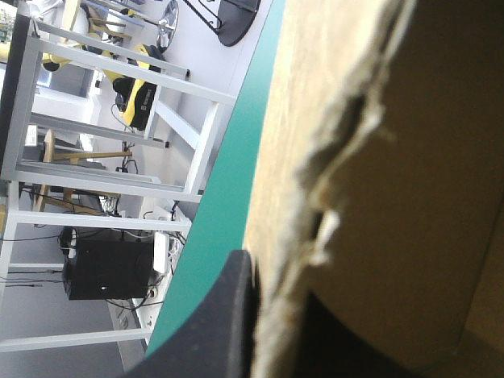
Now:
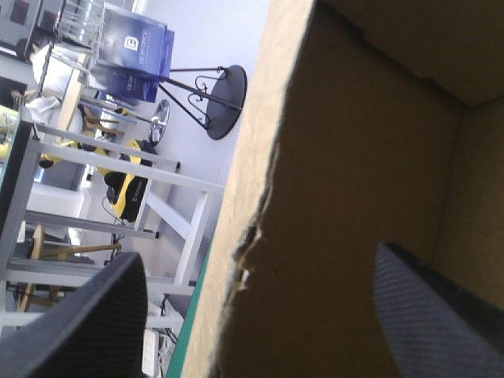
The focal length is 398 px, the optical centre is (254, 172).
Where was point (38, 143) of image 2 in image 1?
[38, 40]
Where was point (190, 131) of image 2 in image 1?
[200, 36]
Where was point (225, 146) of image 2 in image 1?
[237, 53]
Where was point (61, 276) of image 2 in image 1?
[73, 179]
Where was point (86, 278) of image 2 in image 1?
[99, 182]
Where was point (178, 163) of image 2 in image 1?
[188, 71]
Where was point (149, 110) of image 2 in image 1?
[157, 11]
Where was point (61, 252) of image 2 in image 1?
[73, 157]
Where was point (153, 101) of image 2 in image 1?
[161, 0]
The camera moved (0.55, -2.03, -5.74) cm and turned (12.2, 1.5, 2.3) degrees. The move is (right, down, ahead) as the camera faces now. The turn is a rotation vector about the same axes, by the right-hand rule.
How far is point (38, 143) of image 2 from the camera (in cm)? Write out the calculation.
Same point in image 1: (38, 40)
Lens distortion: small
Corrected for the turn = (38, 40) rotated by (-12.2, -1.5, -2.3) degrees = (31, 136)
Shift in x = 31 − 38 = -7 px, too small to triangulate
Depth ≈ 167.8 cm
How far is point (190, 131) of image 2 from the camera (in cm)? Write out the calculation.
Same point in image 1: (200, 36)
Lens distortion: small
Corrected for the turn = (200, 36) rotated by (-12.2, -1.5, -2.3) degrees = (189, 127)
Shift in y = 127 − 131 = -4 px, too small to triangulate
Depth ≈ 300.1 cm
